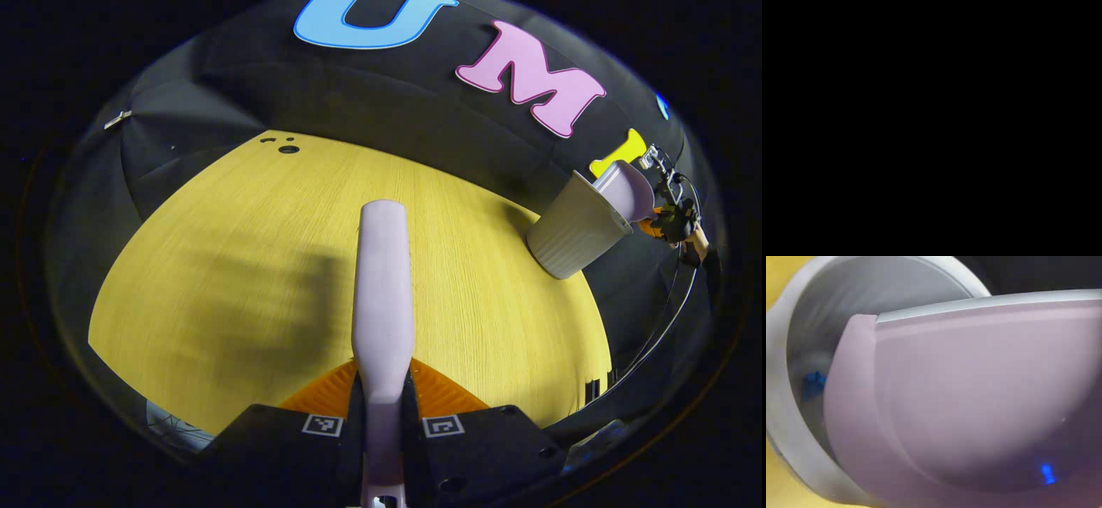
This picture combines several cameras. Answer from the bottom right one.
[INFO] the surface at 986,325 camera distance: 16.2 centimetres
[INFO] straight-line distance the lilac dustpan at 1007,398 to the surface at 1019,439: 2.7 centimetres
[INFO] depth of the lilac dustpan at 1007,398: 15.1 centimetres
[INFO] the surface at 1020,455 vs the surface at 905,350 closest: the surface at 1020,455
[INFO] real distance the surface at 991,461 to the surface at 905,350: 9.4 centimetres
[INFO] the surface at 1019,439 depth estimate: 14.3 centimetres
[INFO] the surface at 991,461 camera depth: 14.4 centimetres
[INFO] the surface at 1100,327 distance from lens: 14.0 centimetres
